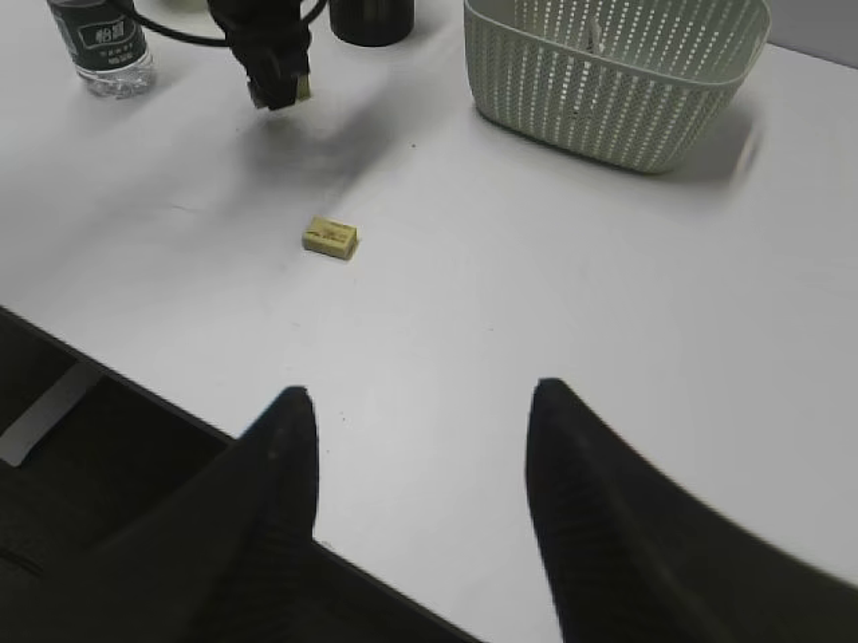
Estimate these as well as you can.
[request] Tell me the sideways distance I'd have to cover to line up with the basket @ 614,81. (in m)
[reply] right: 0.133
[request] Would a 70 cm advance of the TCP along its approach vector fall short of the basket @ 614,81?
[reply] no
